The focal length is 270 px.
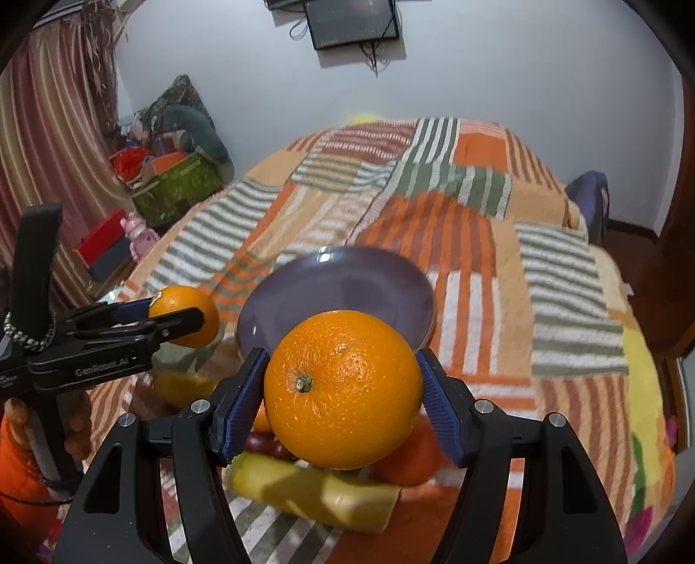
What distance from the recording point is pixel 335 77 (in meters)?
1.009

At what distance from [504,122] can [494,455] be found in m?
1.436

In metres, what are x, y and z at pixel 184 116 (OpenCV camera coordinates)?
(-0.903, -0.996, 1.133)

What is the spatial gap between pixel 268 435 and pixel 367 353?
133mm

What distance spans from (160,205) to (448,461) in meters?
1.690

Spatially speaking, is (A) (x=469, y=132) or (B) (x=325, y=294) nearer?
(B) (x=325, y=294)

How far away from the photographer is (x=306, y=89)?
1081mm

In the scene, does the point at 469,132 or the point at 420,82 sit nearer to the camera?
the point at 469,132

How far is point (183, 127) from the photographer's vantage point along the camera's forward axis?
1.165 metres

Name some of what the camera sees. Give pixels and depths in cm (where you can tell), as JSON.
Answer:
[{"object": "green box", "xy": [176, 188], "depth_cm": 123.0}, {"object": "wall screen", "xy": [352, 21]}]

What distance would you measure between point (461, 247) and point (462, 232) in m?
0.032

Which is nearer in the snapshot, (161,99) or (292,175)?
(292,175)

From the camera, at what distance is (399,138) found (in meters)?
0.527

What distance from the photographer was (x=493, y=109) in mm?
910

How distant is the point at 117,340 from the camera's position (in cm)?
10.6

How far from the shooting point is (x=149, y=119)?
1099 mm

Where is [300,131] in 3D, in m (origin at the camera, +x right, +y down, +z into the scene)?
(-0.212, -0.847, 1.266)

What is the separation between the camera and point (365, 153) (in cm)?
50.4
